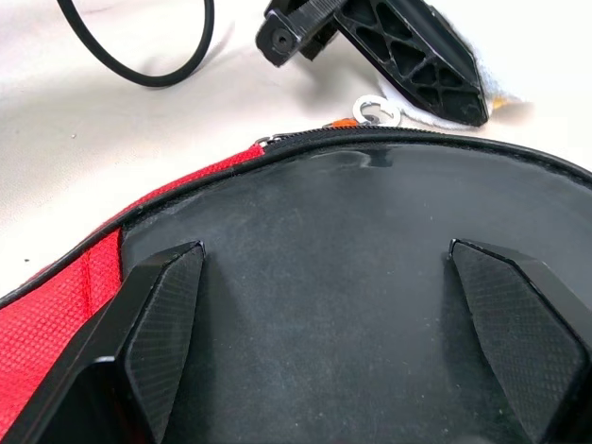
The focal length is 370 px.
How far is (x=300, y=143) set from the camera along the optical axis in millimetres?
123

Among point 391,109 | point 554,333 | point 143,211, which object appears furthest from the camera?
point 391,109

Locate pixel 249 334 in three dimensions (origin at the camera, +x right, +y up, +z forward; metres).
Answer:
(-0.012, -0.028, 0.093)

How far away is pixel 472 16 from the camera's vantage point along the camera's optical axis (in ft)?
0.44

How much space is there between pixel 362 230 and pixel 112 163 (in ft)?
0.35

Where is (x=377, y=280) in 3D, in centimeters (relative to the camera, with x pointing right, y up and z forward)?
(2.2, -1.6, 10.4)

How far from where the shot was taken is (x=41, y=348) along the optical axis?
0.08 meters

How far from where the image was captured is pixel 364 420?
0.08 m

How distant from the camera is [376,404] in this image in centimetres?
8.6

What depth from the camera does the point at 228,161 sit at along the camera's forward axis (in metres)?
0.12

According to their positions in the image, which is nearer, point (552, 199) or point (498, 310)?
point (498, 310)

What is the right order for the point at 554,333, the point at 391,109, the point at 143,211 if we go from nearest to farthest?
1. the point at 554,333
2. the point at 143,211
3. the point at 391,109

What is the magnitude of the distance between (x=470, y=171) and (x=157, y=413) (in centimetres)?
11.7

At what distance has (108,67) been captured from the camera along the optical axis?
0.18 m

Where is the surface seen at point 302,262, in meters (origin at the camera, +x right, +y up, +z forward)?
(0.002, -0.011, 0.105)

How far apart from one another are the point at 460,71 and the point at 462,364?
0.10 m

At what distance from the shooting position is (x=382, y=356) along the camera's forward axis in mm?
92

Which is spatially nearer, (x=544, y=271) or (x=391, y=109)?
(x=544, y=271)

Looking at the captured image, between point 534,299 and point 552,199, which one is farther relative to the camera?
point 552,199

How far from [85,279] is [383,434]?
0.08 meters

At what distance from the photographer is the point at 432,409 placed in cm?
8.5

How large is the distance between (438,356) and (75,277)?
0.308 ft

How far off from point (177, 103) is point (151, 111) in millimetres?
12
